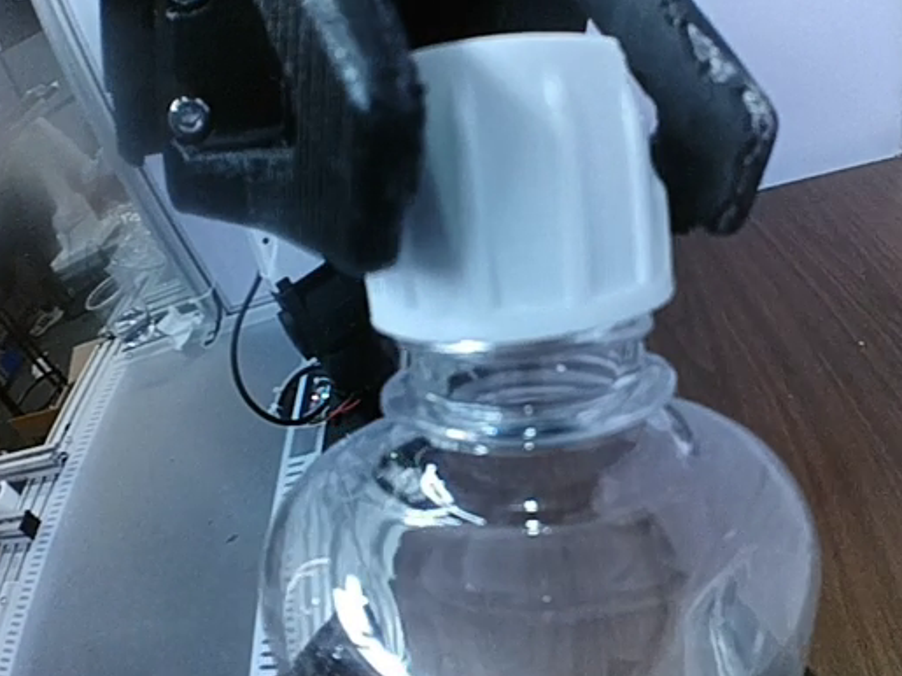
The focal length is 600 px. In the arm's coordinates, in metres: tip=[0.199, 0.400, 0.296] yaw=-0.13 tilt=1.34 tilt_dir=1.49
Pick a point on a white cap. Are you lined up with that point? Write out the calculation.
White cap: at (526, 186)
Where the gripper would land if lowered straight down: (541, 622)
Gap right in the picture ~ 0.016 m, after correcting for the viewing angle (in raw pixels, the point is left of the landing spot)
Gap up in the picture ~ 0.011 m
Picture right, in the arm's axes = (cos(yaw), sin(yaw)) = (cos(-0.13), sin(-0.13)) = (0.992, -0.130)
Picture up, in the arm's axes = (-sin(yaw), cos(yaw)) = (0.130, 0.992)
Move = gap right * picture right + gap up * picture up = 0.016 * (0.992, -0.130) + 0.011 * (0.130, 0.992) = (0.017, 0.009) m
New position = tip + move = (0.199, 0.400) + (0.017, 0.009) = (0.216, 0.409) m
Length of the move = sqrt(0.017**2 + 0.009**2) = 0.019 m
Lined up (within 0.02 m)? 0.019 < 0.02, so yes
